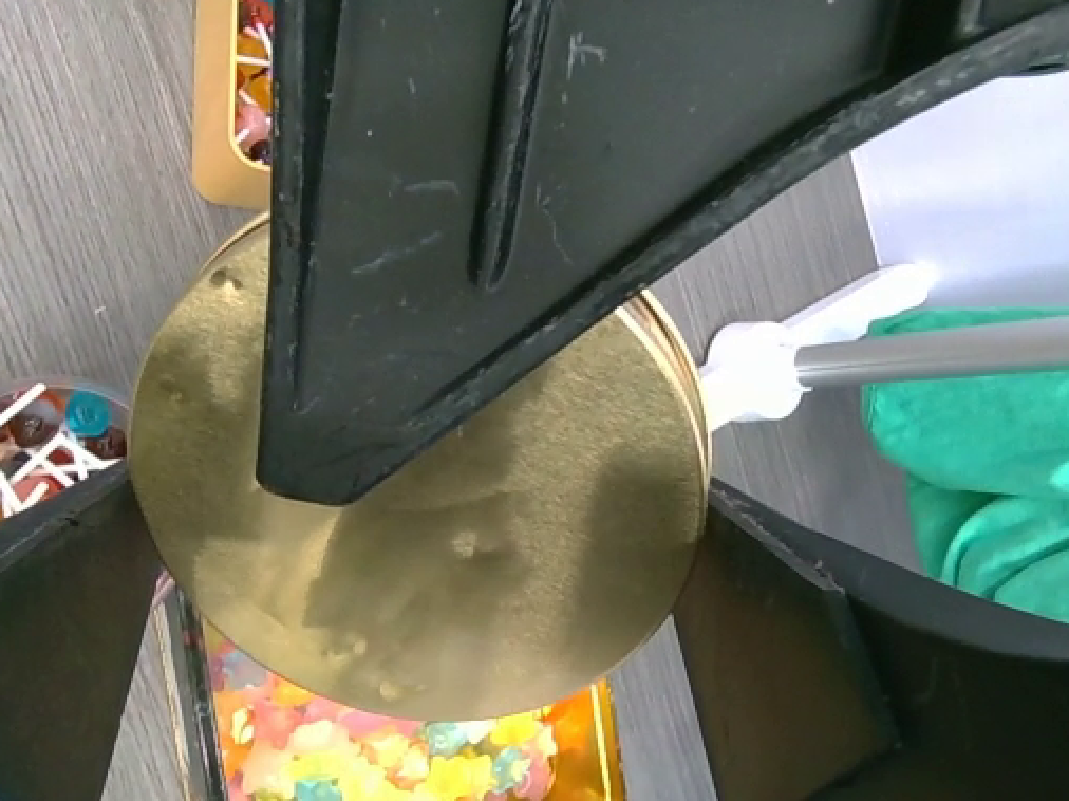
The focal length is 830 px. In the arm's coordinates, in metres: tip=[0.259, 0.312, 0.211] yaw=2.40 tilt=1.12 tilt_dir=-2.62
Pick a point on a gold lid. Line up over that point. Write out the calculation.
Gold lid: at (501, 571)
Spot straight below the gripper: (408, 481)
Offset right in the image ≈ -0.005 m (as if seen from straight overhead; perspective puts the point's pixel right of the landing spot)
Offset up in the image ≈ -0.014 m
Image right, in the arm's axes = (cos(yaw), sin(yaw)) = (cos(2.40), sin(2.40)) = (-0.737, 0.675)
Image up, in the arm's axes = (-sin(yaw), cos(yaw)) = (-0.675, -0.737)
Move = offset right × image right + offset up × image up = -0.005 × (-0.737, 0.675) + (-0.014) × (-0.675, -0.737) = (0.013, 0.007) m
Target = tip + move = (0.259, 0.312) + (0.013, 0.007) = (0.272, 0.319) m
Distance to move = √(0.013² + 0.007²) = 0.015 m
Lined up before moving (within 0.02 m)? 0.015 < 0.02, so yes
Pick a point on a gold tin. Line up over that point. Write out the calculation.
Gold tin: at (231, 180)
Spot straight below the gripper: (408, 481)
Offset right in the image ≈ 0.016 m (as if seen from straight overhead; perspective puts the point's pixel left of the landing spot)
Offset up in the image ≈ 0.117 m
Image right, in the arm's axes = (cos(yaw), sin(yaw)) = (cos(2.40), sin(2.40)) = (-0.737, 0.675)
Image up, in the arm's axes = (-sin(yaw), cos(yaw)) = (-0.675, -0.737)
Move = offset right × image right + offset up × image up = 0.016 × (-0.737, 0.675) + 0.117 × (-0.675, -0.737) = (-0.091, -0.075) m
Target = tip + move = (0.259, 0.312) + (-0.091, -0.075) = (0.168, 0.237) m
Distance to move = √((-0.091)² + (-0.075)²) = 0.118 m
Lined up before moving (within 0.02 m)? 0.118 ≥ 0.02, so no
